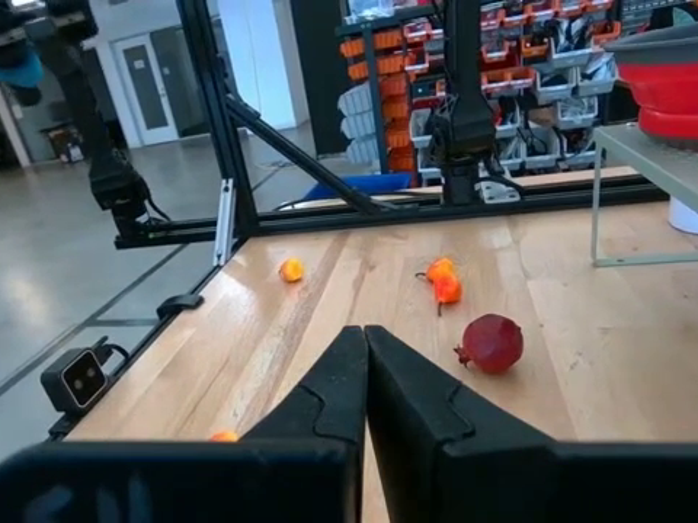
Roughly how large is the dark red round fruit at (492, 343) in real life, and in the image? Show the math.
Real size ≈ 4.7 cm
Opposite edges: (480, 369), (505, 318)
Apparent size = √((505 - 480)² + (369 - 318)²) = 57 px
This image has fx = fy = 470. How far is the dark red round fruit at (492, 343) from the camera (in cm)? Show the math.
Distance from the camera = focal length · real size / apparent size = 470 · 4.7 / 57 = 38.8 cm
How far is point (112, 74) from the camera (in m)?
5.189
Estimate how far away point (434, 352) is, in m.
0.442
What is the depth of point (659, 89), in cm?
34.0
